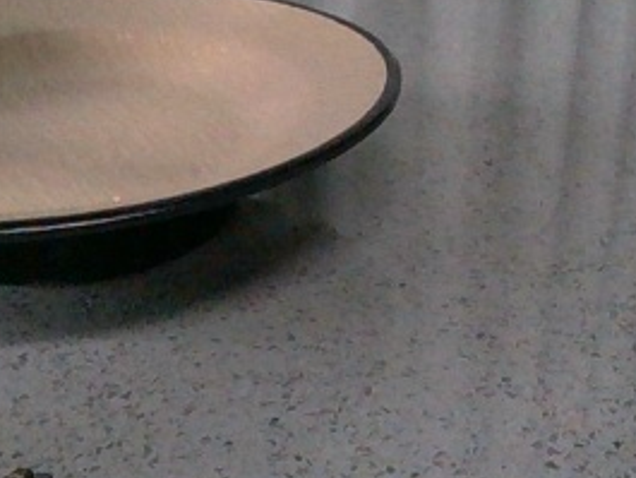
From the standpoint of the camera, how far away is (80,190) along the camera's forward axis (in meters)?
0.322

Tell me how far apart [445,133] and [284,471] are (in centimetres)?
21.9

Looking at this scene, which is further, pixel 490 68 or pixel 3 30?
pixel 490 68

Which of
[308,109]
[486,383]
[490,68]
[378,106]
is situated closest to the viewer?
[486,383]

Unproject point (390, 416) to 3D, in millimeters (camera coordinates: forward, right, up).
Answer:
(234, 18, -44)

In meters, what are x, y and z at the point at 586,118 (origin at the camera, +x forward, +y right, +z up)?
(0.420, 0.118, 0.053)

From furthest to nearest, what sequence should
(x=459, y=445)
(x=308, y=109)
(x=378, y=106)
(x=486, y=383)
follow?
(x=308, y=109) > (x=378, y=106) > (x=486, y=383) > (x=459, y=445)

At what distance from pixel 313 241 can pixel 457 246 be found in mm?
48

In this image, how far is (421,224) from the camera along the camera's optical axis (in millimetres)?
329

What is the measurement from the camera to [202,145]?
0.347 metres

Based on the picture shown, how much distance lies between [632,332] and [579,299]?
0.88 inches

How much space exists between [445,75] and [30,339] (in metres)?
0.270

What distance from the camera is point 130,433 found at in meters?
0.230

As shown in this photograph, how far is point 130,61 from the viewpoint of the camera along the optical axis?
0.398 metres

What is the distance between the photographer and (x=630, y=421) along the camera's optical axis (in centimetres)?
23.1

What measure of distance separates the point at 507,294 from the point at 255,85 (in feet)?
0.452

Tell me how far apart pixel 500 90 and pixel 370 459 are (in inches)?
10.72

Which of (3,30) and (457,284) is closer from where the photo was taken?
(457,284)

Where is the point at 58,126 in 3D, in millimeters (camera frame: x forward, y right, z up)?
(367, -98, 42)

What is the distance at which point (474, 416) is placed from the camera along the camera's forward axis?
234mm

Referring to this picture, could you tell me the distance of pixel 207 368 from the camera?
0.832ft

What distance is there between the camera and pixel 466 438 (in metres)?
0.226

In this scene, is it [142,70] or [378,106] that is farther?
[142,70]
